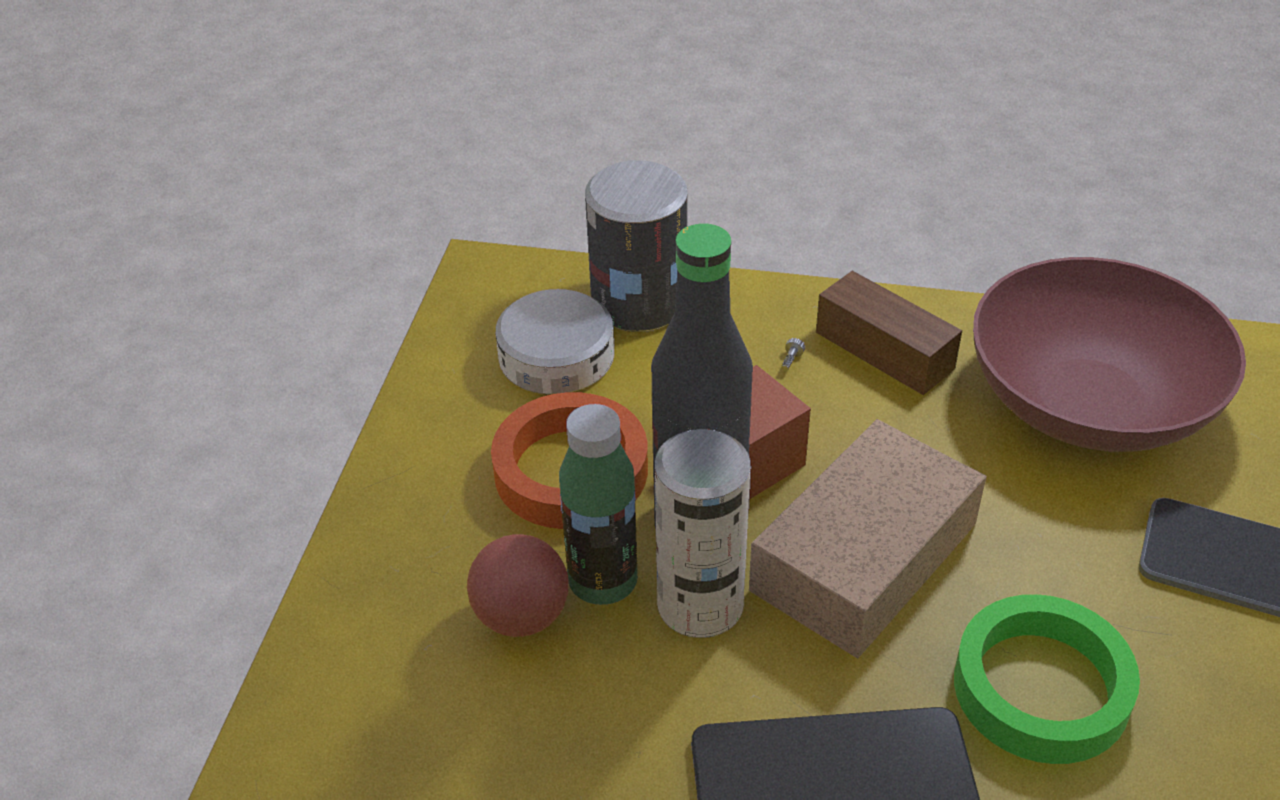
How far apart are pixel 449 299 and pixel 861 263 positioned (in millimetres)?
1518

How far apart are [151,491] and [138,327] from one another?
15.82 inches

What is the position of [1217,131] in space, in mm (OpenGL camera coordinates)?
(1146, 533, -2774)

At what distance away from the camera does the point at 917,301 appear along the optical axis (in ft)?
3.53

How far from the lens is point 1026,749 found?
781 mm

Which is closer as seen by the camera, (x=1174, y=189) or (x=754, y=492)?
(x=754, y=492)

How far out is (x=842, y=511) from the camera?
861 millimetres

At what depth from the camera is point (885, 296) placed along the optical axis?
102.2cm

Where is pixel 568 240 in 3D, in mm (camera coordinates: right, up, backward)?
(-131, 292, -2562)

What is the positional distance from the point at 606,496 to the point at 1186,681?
1.176 ft

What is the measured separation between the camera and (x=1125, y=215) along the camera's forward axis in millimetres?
2582

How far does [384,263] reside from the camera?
2.52 m

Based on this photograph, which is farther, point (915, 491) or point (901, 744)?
point (915, 491)

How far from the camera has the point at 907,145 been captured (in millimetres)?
2761

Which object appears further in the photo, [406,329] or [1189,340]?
[406,329]

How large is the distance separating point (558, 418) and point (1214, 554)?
436 millimetres

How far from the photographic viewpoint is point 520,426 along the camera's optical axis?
0.95 metres
